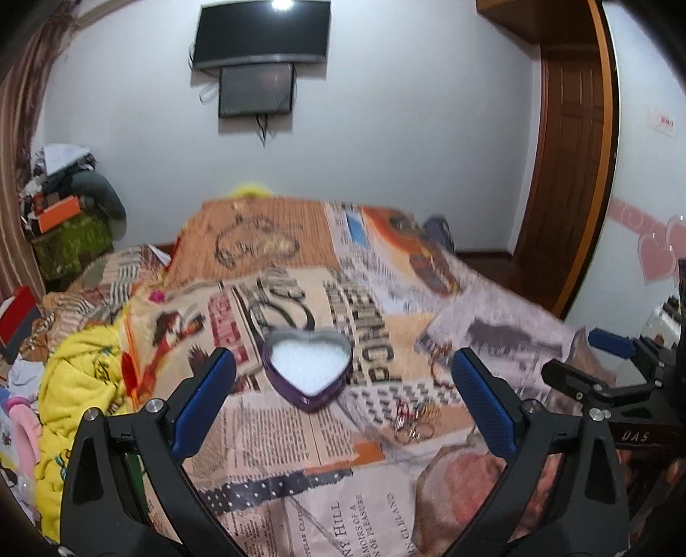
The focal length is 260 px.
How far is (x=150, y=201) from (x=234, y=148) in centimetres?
61.7

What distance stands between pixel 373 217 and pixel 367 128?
834mm

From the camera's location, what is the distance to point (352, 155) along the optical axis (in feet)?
4.663

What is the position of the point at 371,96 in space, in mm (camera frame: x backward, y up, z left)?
(-1253, 1034, -159)

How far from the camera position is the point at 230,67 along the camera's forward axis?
943 mm

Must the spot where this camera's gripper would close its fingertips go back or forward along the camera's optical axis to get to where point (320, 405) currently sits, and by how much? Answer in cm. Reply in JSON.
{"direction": "forward", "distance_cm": 11.6}

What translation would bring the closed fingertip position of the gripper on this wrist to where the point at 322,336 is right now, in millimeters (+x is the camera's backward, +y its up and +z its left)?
(-179, -38, 26)

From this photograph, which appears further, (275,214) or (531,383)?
(275,214)

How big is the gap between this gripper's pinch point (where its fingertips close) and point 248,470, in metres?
0.169

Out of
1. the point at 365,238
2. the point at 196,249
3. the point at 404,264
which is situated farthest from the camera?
the point at 365,238

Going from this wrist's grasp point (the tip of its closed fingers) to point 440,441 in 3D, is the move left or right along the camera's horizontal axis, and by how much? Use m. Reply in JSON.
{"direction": "right", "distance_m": 0.100}

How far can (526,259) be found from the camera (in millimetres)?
1823

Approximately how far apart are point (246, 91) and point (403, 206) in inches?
47.00

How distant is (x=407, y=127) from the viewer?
4.559ft

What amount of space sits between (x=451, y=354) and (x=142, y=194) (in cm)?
172.8

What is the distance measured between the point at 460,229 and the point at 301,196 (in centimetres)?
120.4

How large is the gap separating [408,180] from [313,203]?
0.955 m

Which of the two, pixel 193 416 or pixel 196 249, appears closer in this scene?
pixel 193 416

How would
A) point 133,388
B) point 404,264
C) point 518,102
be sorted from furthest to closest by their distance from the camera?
point 518,102, point 404,264, point 133,388

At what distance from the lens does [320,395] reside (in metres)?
0.239

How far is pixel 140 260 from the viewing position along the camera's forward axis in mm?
787

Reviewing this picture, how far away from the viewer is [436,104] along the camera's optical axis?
133.8 centimetres

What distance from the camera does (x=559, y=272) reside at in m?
1.482

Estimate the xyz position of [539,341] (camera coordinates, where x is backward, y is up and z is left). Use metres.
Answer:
(-0.312, -0.099, -0.298)

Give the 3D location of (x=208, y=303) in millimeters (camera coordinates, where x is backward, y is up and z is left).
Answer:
(-387, -45, 220)

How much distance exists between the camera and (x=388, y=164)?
4.891 ft

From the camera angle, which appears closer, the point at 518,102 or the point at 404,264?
the point at 404,264
